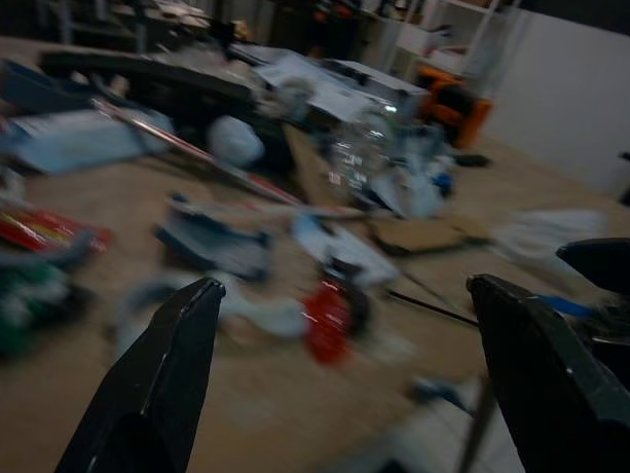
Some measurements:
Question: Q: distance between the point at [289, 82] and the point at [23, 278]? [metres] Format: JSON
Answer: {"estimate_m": 0.371}

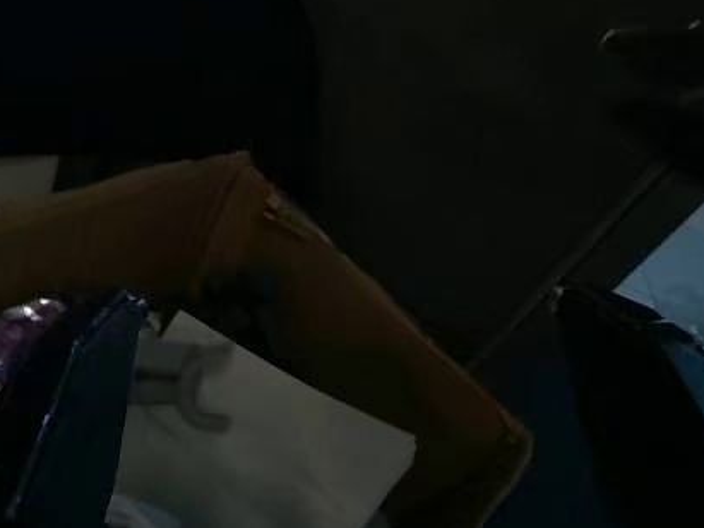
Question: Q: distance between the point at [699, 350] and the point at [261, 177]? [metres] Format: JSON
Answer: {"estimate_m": 0.473}

